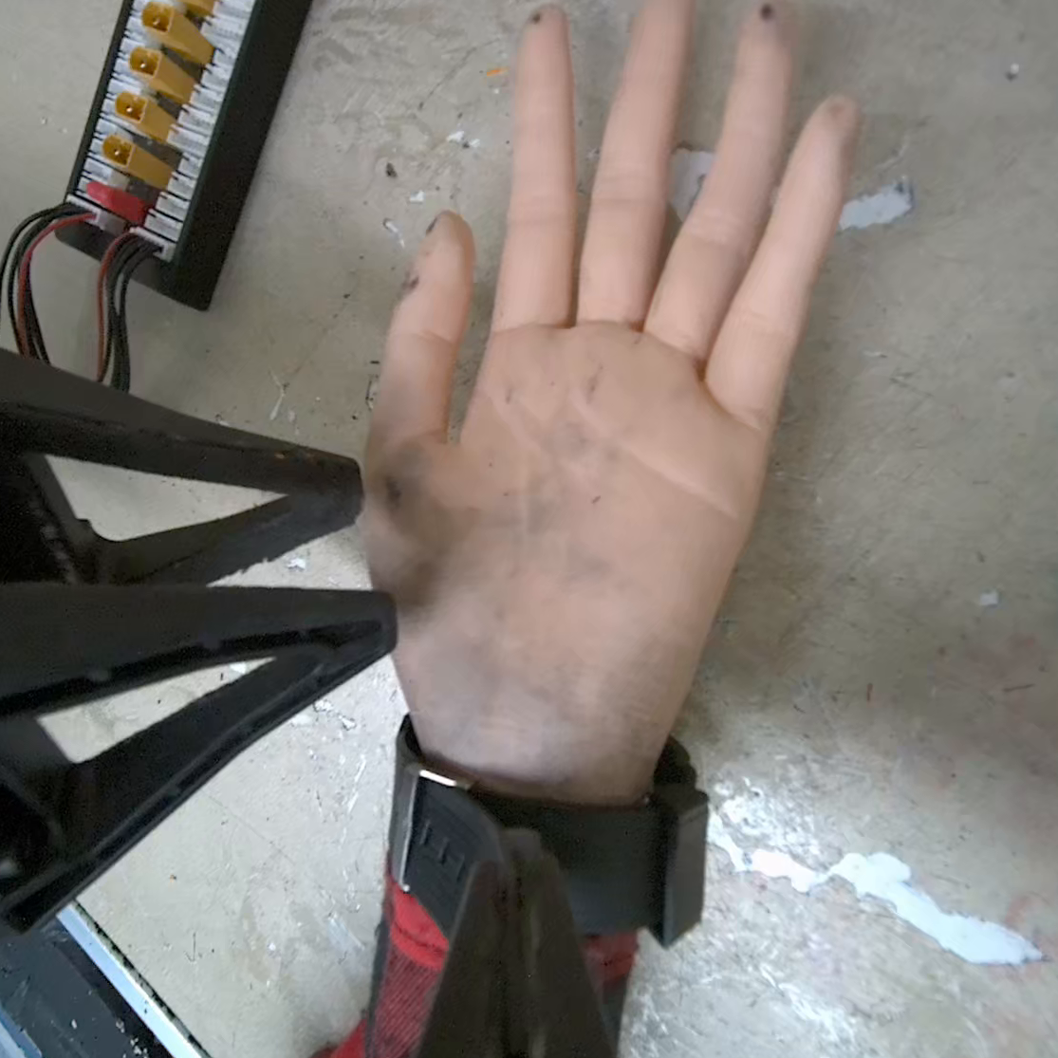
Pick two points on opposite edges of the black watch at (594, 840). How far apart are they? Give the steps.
Physical size ≈ 6.4 cm
Edge pixels: (390, 824), (705, 850)
Size in pixels = sqrt((705 - 390)^2 + (850 - 824)^2) = 316 px
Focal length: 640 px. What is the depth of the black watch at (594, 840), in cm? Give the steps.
Depth = focal length * physical size / size in pixels = 640 * 6.4 / 316 = 13.0 cm
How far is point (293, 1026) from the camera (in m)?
0.218
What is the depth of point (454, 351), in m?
0.152
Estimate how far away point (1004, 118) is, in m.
0.146
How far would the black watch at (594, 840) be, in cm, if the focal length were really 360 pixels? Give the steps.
Depth = focal length * physical size / size in pixels = 360 * 6.4 / 316 = 7.3 cm
